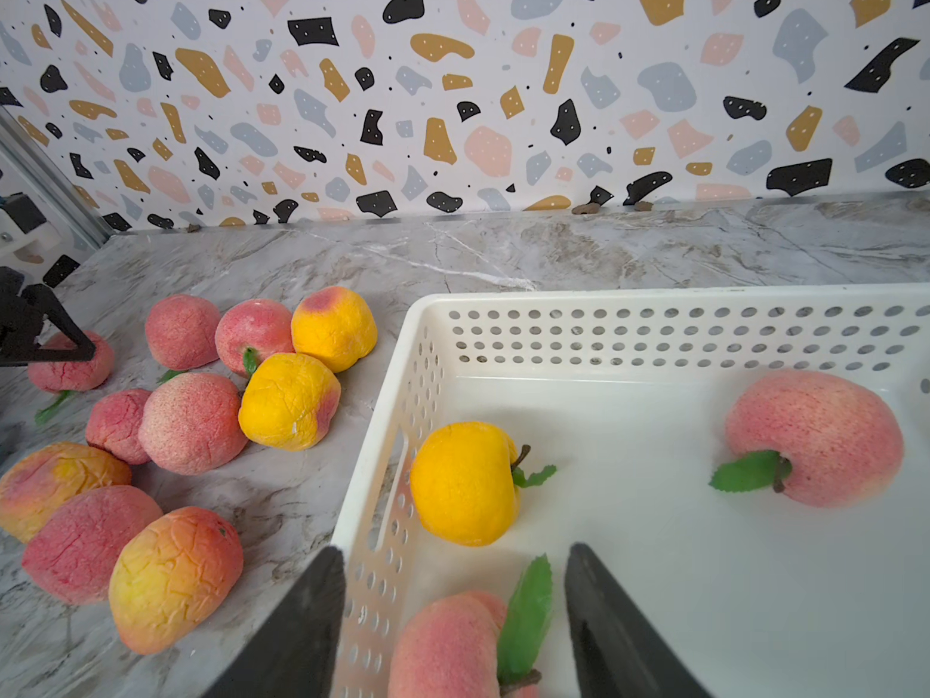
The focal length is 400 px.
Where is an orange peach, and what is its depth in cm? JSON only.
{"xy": [179, 565], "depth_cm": 22.5}
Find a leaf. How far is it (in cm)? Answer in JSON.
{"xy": [529, 606], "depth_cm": 18.2}
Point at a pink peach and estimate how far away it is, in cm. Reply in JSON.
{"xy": [807, 415], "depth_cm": 20.6}
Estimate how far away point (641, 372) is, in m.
0.303
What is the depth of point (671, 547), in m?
0.237
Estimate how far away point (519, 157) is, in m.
0.483
